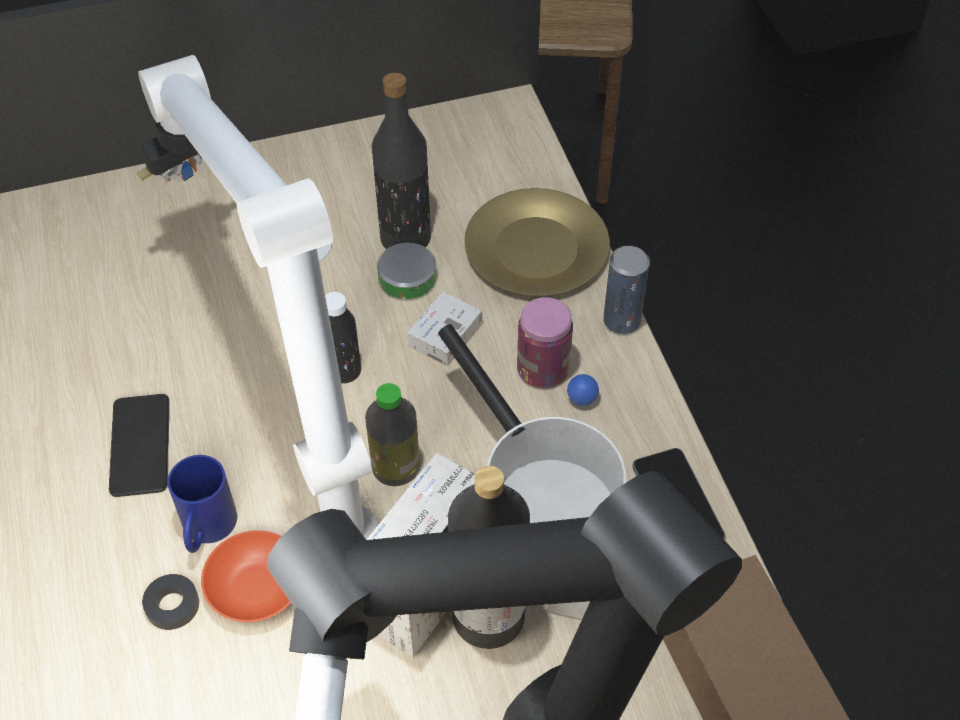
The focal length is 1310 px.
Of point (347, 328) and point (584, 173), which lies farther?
point (584, 173)

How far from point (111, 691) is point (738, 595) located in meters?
0.73

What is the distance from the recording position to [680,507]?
1.09m

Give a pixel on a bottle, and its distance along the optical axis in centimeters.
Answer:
(344, 337), 171.1 centimeters

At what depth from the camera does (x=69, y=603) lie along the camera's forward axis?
5.219 ft

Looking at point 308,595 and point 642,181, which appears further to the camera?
point 642,181

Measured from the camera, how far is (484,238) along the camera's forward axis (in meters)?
1.94

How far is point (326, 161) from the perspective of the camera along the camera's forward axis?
2048 mm

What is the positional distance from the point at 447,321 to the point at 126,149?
23.70 inches

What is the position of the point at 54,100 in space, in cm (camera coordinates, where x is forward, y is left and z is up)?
(190.5, 61.9, 37.8)

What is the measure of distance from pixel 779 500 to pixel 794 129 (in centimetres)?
106.6

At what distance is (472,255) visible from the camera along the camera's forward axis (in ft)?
6.25

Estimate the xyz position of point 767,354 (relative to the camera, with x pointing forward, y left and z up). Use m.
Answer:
(2.780, -0.611, 0.012)

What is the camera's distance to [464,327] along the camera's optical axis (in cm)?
180.7

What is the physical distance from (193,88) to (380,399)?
0.42 m

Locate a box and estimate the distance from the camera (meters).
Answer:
(439, 317), 1.818 meters

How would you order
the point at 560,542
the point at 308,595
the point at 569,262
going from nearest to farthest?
the point at 560,542 < the point at 308,595 < the point at 569,262

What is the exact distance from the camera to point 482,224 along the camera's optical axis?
1.95 meters

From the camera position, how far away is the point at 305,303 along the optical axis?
1256 millimetres
